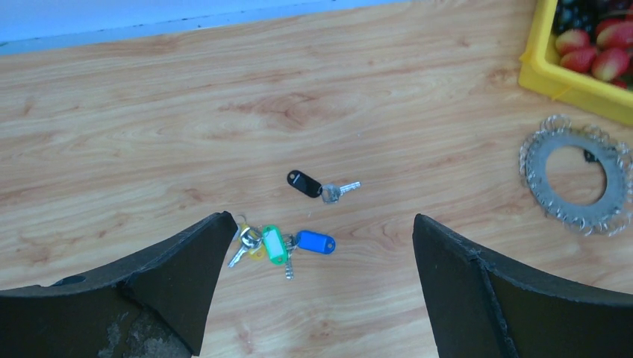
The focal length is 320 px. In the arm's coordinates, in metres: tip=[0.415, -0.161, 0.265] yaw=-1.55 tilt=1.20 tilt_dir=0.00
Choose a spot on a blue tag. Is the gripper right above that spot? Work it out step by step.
Blue tag: pixel (317, 242)
Spot straight below the gripper: (308, 259)
Error right in the image ≈ 0.010 m
Error up in the image ≈ 0.018 m
Image right, in the arm's axes = (cos(yaw), sin(yaw)) = (cos(-1.55), sin(-1.55)) = (0.021, -1.000)
Image up, in the arm's axes = (-sin(yaw), cos(yaw)) = (1.000, 0.021)
Move = error right × image right + error up × image up = 0.010 × (0.021, -1.000) + 0.018 × (1.000, 0.021) = (0.018, -0.010) m
New position = tip + move = (0.415, -0.161) + (0.018, -0.010) = (0.433, -0.171) m
Distance to move = √(0.018² + (-0.010)²) = 0.021 m
Lined up (within 0.02 m)? 0.021 ≥ 0.02, so no
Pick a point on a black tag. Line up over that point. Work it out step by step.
Black tag: pixel (299, 180)
Spot straight below the gripper: (308, 259)
Error right in the image ≈ -0.014 m
Error up in the image ≈ 0.094 m
Image right, in the arm's axes = (cos(yaw), sin(yaw)) = (cos(-1.55), sin(-1.55)) = (0.021, -1.000)
Image up, in the arm's axes = (-sin(yaw), cos(yaw)) = (1.000, 0.021)
Move = error right × image right + error up × image up = -0.014 × (0.021, -1.000) + 0.094 × (1.000, 0.021) = (0.094, 0.016) m
New position = tip + move = (0.415, -0.161) + (0.094, 0.016) = (0.509, -0.145) m
Distance to move = √(0.094² + 0.016²) = 0.095 m
Lined up to begin with (within 0.02 m)? 0.095 ≥ 0.02, so no
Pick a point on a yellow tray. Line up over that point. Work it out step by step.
Yellow tray: pixel (570, 87)
Spot straight below the gripper: (308, 259)
Error right in the image ≈ 0.339 m
Error up in the image ≈ 0.220 m
Image right, in the arm's axes = (cos(yaw), sin(yaw)) = (cos(-1.55), sin(-1.55)) = (0.021, -1.000)
Image up, in the arm's axes = (-sin(yaw), cos(yaw)) = (1.000, 0.021)
Move = error right × image right + error up × image up = 0.339 × (0.021, -1.000) + 0.220 × (1.000, 0.021) = (0.227, -0.334) m
New position = tip + move = (0.415, -0.161) + (0.227, -0.334) = (0.642, -0.495) m
Distance to move = √(0.227² + (-0.334)²) = 0.404 m
Lined up to begin with (within 0.02 m)? 0.404 ≥ 0.02, so no
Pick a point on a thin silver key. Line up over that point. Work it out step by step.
Thin silver key: pixel (333, 192)
Spot straight below the gripper: (308, 259)
Error right in the image ≈ 0.029 m
Error up in the image ≈ 0.082 m
Image right, in the arm's axes = (cos(yaw), sin(yaw)) = (cos(-1.55), sin(-1.55)) = (0.021, -1.000)
Image up, in the arm's axes = (-sin(yaw), cos(yaw)) = (1.000, 0.021)
Move = error right × image right + error up × image up = 0.029 × (0.021, -1.000) + 0.082 × (1.000, 0.021) = (0.083, -0.027) m
New position = tip + move = (0.415, -0.161) + (0.083, -0.027) = (0.498, -0.188) m
Distance to move = √(0.083² + (-0.027)²) = 0.087 m
Lined up to begin with (within 0.02 m)? 0.087 ≥ 0.02, so no
